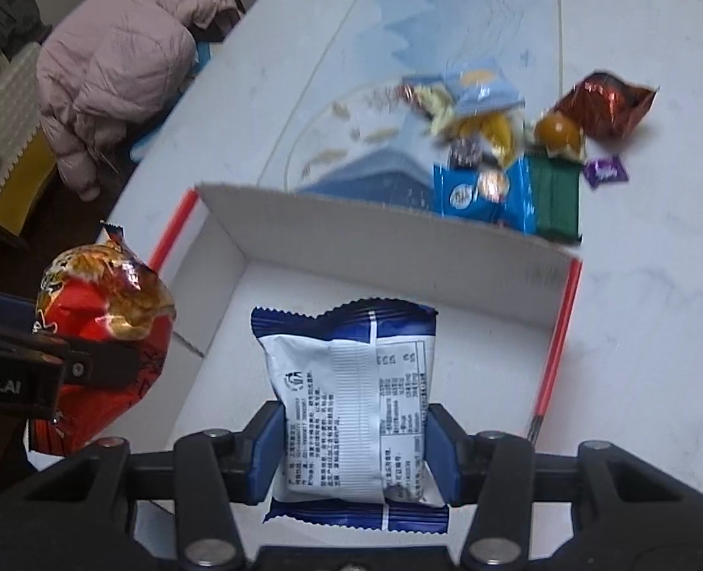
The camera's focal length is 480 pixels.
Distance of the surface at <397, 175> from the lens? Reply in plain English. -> It's about 0.449 m away.
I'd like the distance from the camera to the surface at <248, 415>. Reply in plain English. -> 0.375 m or so.
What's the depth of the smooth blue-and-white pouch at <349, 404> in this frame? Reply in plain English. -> About 0.145 m.
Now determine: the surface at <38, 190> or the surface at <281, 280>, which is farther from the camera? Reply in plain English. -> The surface at <38, 190> is further away.
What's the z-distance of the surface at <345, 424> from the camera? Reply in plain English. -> Somewhere near 0.144 m.
